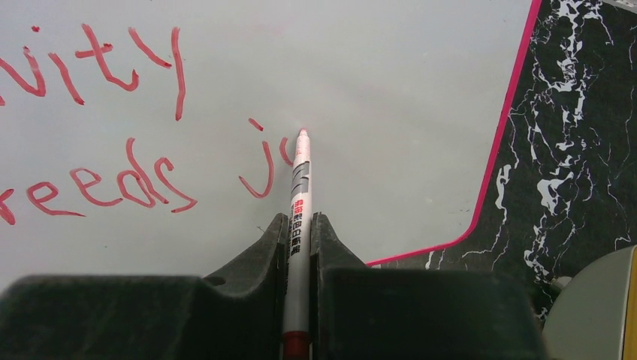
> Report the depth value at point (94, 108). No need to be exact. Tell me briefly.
Depth: 7 in.
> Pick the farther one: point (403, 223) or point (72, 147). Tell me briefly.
Point (403, 223).
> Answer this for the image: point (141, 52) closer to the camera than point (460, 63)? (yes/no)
yes
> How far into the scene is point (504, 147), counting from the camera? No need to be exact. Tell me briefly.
It's 14 in away.
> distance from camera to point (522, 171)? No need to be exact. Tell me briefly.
Roughly 14 in.
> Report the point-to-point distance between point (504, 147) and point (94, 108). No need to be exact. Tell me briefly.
The distance is about 15 in.
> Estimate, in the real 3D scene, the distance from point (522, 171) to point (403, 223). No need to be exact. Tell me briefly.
roughly 7 in
